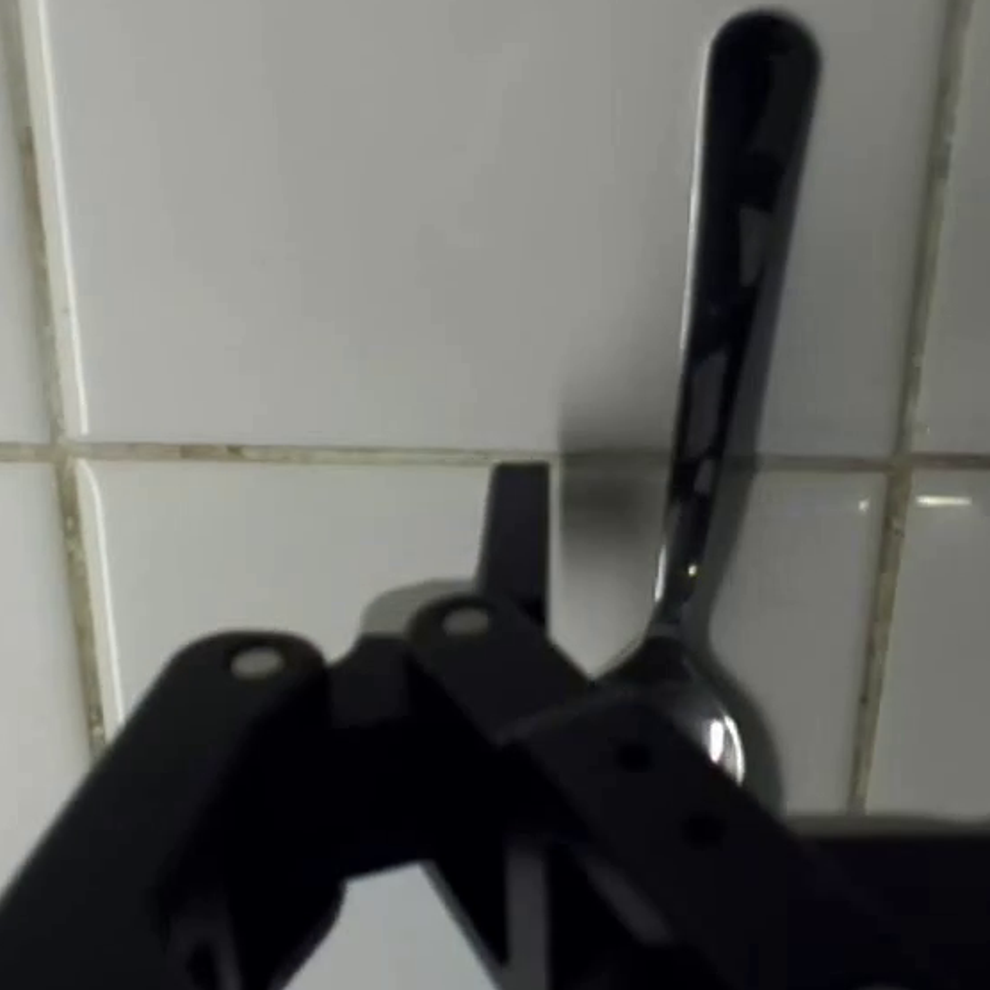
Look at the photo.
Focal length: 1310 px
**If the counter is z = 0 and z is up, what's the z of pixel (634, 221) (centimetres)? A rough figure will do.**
0 centimeters

